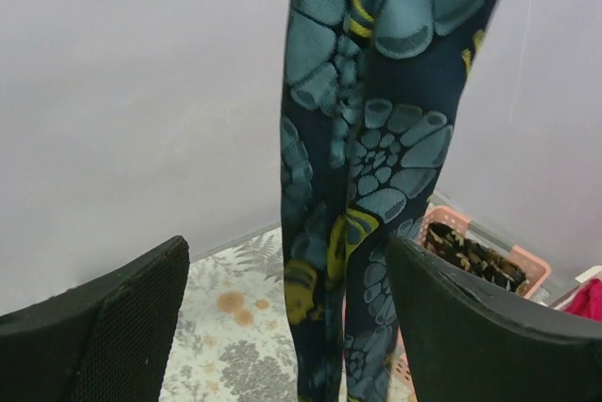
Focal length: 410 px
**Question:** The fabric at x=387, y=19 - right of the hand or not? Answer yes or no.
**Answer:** yes

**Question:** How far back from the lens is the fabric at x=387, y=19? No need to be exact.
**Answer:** It's about 4 in away.

